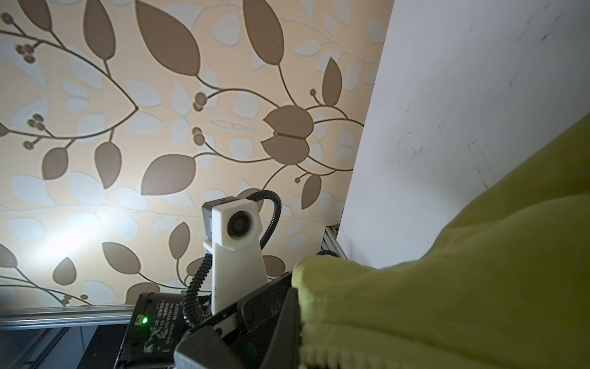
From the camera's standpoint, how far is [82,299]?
573 mm

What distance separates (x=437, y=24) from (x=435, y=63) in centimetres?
6.3

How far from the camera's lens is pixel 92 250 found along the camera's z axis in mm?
538

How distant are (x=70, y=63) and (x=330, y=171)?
630 mm

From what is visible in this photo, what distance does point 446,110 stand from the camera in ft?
1.013

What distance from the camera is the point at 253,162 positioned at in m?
0.568

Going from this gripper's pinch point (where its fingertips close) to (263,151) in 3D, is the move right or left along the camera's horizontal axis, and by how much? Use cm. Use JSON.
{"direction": "left", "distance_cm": 10.6}

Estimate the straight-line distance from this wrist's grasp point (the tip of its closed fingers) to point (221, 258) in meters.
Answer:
0.088

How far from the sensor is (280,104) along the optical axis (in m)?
0.538

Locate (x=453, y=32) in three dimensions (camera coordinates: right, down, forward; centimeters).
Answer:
(22.7, -20.9, 31.2)

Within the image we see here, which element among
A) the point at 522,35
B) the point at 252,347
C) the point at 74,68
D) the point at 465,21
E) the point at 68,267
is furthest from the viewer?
the point at 68,267

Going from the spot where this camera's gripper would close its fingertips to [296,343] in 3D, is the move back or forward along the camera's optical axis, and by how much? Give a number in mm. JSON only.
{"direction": "back", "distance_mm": 31}

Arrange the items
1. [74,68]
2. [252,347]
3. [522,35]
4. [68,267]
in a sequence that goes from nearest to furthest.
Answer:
[252,347] < [522,35] < [74,68] < [68,267]

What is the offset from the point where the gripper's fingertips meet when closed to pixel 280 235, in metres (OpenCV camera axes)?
(-0.069, 0.116, 0.562)

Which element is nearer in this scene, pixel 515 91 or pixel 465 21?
pixel 515 91

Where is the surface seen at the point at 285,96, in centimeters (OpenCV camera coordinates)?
(-4.2, -20.3, 53.5)

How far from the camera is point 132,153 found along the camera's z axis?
494mm

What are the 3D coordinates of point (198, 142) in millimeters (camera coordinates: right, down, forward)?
(-262, -88, 520)

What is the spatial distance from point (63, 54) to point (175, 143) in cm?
24.5

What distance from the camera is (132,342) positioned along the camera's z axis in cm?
20.0

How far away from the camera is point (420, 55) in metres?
0.371

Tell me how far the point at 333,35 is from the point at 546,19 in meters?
0.399

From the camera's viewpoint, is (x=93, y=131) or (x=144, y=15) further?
(x=93, y=131)

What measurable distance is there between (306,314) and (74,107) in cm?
64.5

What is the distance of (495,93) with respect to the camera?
0.812 feet

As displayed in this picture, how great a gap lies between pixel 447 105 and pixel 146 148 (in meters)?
0.624
